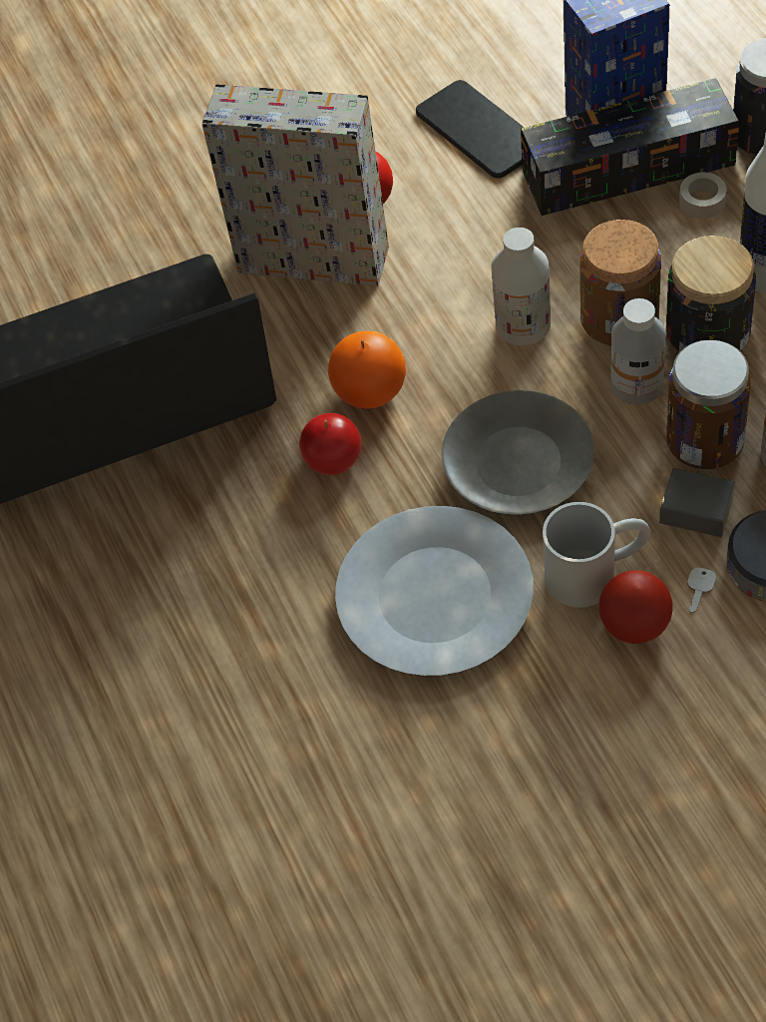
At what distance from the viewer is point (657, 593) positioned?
5.470 feet

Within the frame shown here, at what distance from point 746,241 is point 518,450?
0.319 metres

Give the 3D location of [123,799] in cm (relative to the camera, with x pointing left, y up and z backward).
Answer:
(23.3, -25.9, -167.2)

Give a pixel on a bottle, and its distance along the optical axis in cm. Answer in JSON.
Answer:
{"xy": [637, 353], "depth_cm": 179.5}

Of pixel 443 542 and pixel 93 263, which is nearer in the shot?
pixel 443 542

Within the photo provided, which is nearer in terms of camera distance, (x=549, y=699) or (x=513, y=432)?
(x=549, y=699)

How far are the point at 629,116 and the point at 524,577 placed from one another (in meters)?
0.559

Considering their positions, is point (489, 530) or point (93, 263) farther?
point (93, 263)

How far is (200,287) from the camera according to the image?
1988 mm

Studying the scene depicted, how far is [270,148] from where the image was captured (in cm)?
183.6

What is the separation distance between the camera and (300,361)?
6.343ft

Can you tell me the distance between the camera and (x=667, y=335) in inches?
74.63

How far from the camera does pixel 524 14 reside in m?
2.193

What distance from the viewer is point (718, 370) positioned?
68.08 inches

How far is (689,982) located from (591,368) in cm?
64.4

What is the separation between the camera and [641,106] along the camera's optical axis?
199.8cm

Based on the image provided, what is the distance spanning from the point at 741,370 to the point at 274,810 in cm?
58.8

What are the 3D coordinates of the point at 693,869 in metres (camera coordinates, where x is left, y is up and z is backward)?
(-0.264, -0.305, -1.583)
